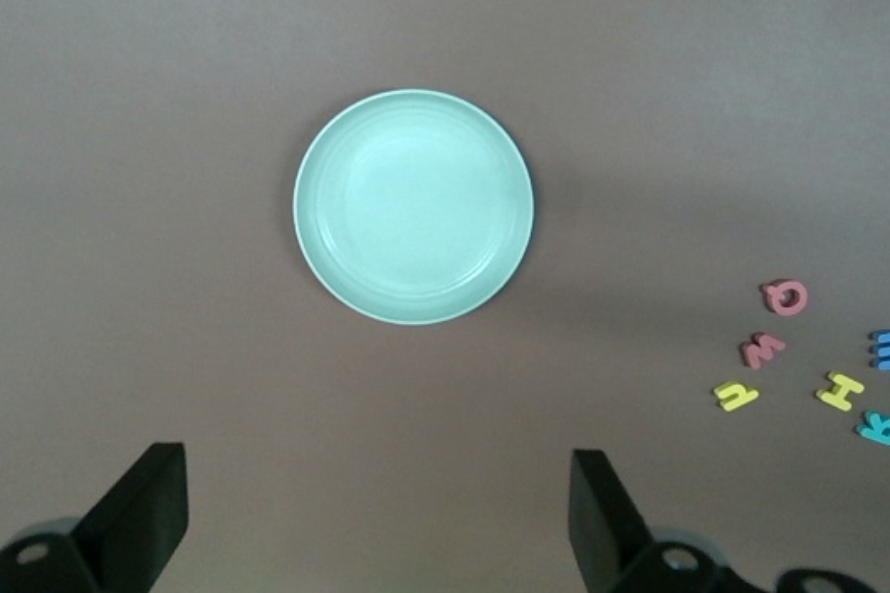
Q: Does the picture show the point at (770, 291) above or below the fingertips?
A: above
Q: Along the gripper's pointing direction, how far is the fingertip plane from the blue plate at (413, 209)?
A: 40.4 cm
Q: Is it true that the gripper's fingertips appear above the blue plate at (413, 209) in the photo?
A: no
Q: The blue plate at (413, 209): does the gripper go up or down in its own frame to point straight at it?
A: up
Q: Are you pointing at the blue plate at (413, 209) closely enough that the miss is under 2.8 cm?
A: no
